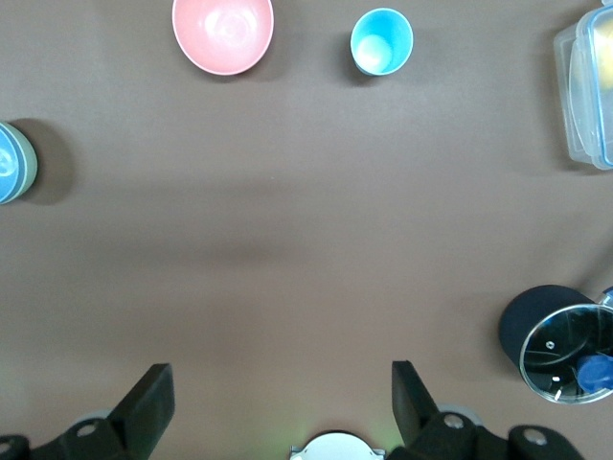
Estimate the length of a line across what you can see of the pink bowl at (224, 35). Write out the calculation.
Physical span ~ 12.8 cm
Edges: (176, 37), (271, 37)
Apparent span = 271 - 176 = 95 px
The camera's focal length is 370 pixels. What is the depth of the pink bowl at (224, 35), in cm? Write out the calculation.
Distance = focal length * physical span / apparent span = 370 * 12.8 / 95 = 49.9 cm
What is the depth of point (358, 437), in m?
0.711
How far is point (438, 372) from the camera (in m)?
0.666
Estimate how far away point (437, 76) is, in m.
0.536
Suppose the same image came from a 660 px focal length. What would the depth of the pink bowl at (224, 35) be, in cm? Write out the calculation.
Distance = focal length * physical span / apparent span = 660 * 12.8 / 95 = 88.9 cm
